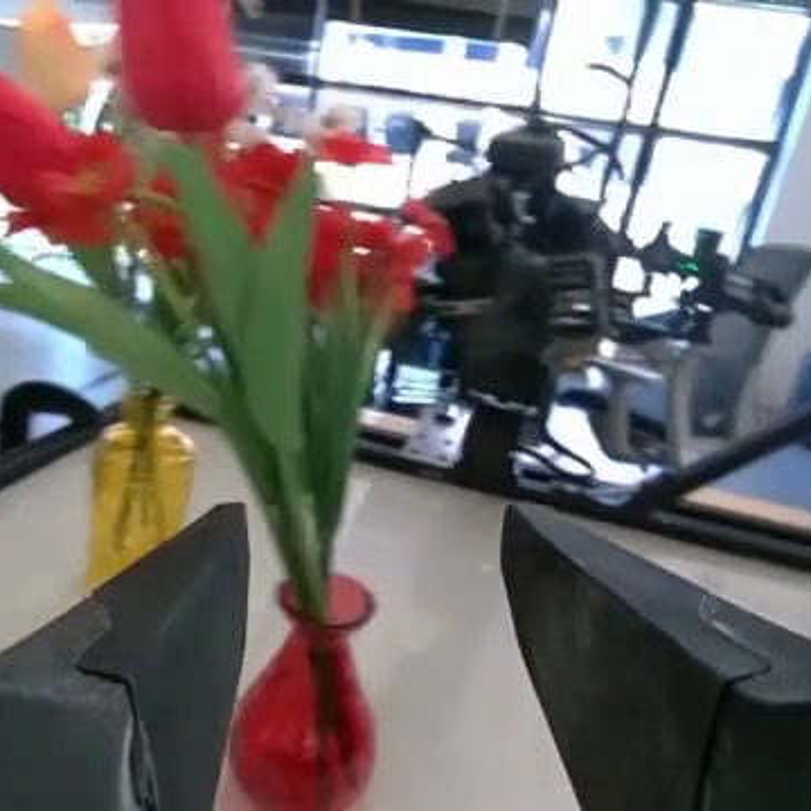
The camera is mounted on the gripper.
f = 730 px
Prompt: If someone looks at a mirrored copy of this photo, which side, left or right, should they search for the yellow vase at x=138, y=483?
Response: right

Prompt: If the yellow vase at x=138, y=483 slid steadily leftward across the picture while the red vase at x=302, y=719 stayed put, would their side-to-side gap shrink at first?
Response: no

